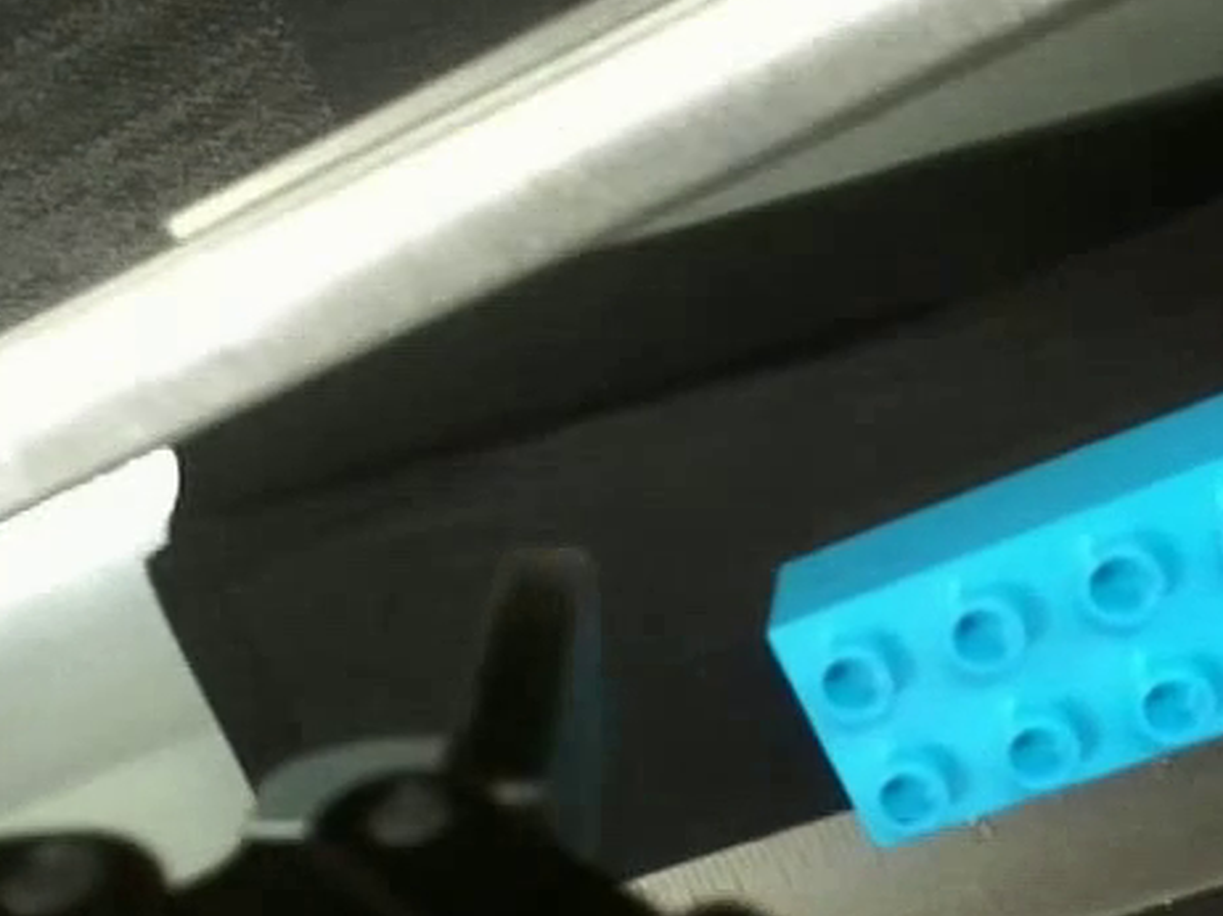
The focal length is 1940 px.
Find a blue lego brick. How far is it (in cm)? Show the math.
Location: (1105, 612)
Edge pixels: (1015, 475), (1125, 767)
Apparent size = √((1125 − 1015)² + (767 − 475)²) = 312 px
Physical size ≈ 3.9 cm
Depth = focal length × physical size ÷ apparent size = 1940 × 3.9 ÷ 312 = 24.2 cm
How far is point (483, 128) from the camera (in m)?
0.218
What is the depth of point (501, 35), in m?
1.095
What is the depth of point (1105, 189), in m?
0.246
